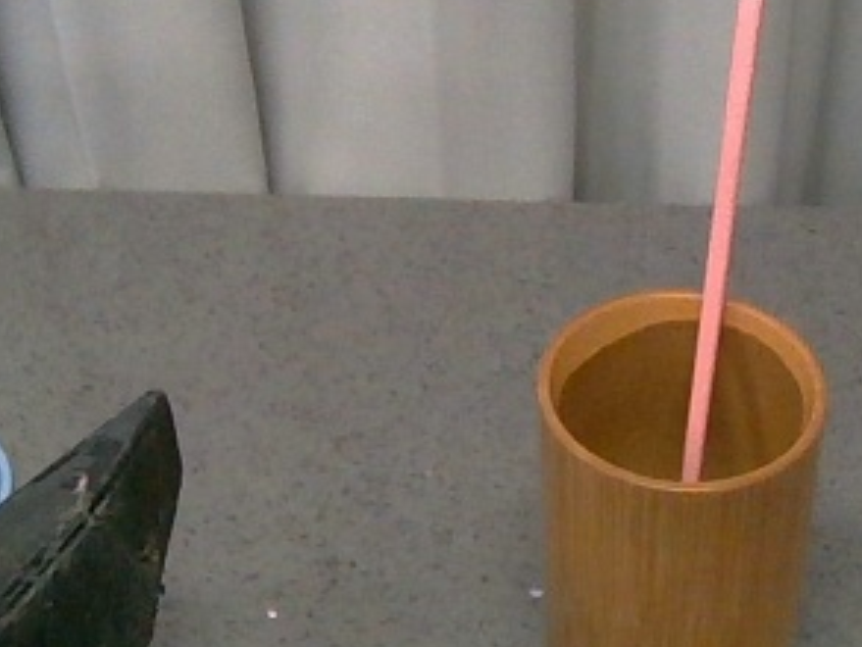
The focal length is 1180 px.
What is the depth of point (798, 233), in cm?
61.9
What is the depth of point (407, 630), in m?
0.41
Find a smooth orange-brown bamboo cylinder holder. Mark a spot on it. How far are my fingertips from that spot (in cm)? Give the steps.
Where the fingertips would meet: pixel (634, 424), depth: about 10.0 cm
Smooth orange-brown bamboo cylinder holder: pixel (675, 580), depth: about 31.3 cm
Forward = object depth - fingertip depth = 31.3 - 10.0 = 21.3 cm
Right of the fingertips: about 2.8 cm
Down from the fingertips: about 9.0 cm
Distance = sqrt(forward^2 + right^2 + down^2) = sqrt(21.3^2 + 2.8^2 + 9.0^2) = 23.3 cm
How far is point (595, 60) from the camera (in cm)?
64.2
